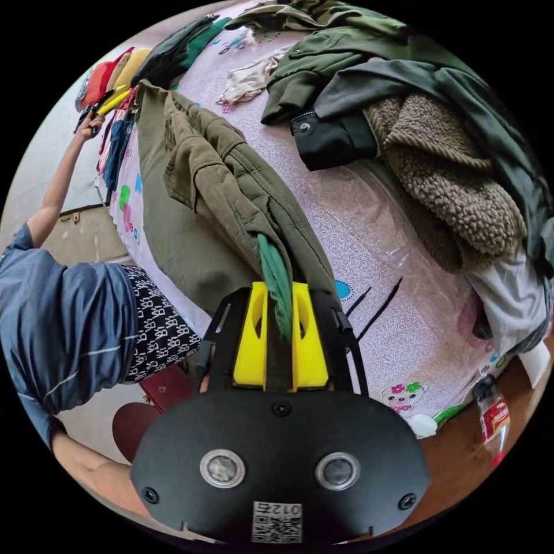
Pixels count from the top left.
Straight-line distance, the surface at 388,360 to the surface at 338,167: 0.383 meters.
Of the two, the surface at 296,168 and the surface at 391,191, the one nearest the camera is the surface at 391,191.
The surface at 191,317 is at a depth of 0.499 meters.
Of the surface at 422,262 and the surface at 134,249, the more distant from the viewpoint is the surface at 134,249.
